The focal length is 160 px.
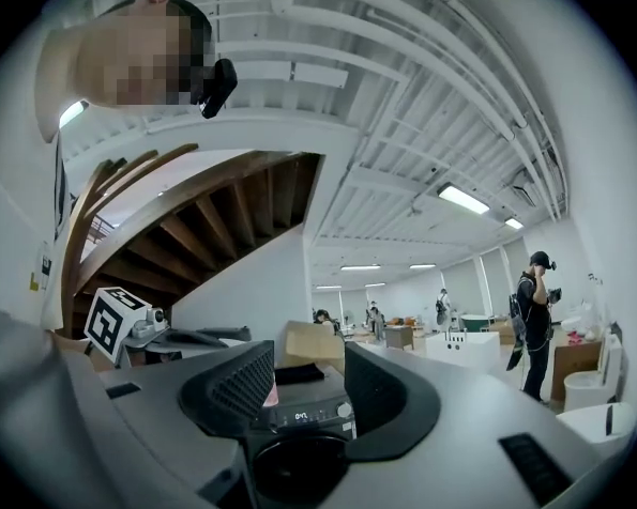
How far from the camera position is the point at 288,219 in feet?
6.629

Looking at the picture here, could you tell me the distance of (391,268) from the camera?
196.88 inches

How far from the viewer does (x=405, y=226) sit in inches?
111.50

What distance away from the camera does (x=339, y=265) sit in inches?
186.20

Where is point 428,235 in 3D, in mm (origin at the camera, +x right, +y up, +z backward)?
(2498, 440, -3274)

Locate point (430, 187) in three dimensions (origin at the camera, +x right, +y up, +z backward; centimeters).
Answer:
(123.9, 74.5, -152.3)

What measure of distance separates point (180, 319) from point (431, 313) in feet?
20.206

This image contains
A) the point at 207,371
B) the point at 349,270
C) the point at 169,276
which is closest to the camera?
the point at 207,371

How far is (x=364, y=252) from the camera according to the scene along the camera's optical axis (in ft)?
13.063

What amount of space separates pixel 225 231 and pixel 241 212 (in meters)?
0.304

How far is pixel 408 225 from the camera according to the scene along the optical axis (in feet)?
9.173

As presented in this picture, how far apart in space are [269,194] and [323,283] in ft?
14.986

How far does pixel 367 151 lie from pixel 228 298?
6.856 feet

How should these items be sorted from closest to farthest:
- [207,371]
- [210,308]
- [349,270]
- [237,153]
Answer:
[207,371] → [237,153] → [210,308] → [349,270]

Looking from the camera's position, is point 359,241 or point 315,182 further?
point 359,241

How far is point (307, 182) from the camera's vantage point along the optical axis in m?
1.655

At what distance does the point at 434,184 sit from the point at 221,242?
90.00 inches

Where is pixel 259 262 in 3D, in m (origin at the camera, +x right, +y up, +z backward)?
(-0.766, -0.102, -2.025)

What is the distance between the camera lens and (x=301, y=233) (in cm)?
235.2

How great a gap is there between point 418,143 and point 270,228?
182.3 cm

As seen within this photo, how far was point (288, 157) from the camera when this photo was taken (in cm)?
107.9

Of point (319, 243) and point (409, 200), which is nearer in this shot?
point (409, 200)

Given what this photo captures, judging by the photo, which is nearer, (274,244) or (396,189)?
(396,189)
